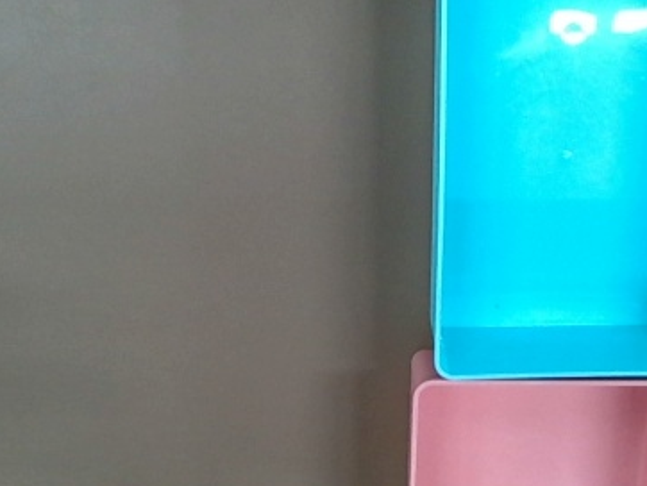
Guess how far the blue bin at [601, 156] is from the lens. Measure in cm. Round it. approximately 59 cm
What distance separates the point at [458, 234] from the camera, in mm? approximately 601 mm
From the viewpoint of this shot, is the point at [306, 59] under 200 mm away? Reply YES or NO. NO
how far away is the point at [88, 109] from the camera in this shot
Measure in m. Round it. approximately 0.59 m
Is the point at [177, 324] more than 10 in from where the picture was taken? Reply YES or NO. YES
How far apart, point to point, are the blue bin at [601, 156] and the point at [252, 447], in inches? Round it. approximately 16 in
